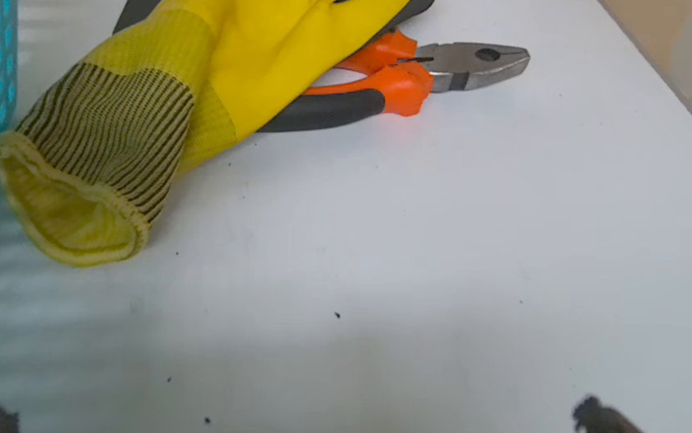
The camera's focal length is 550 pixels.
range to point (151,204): 18.5 cm
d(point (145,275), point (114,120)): 5.4 cm
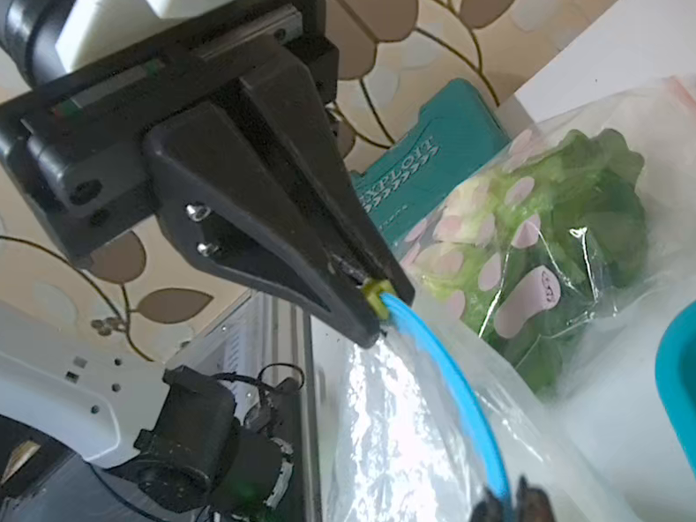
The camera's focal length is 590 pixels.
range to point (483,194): 43.6 cm
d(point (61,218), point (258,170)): 5.9 cm
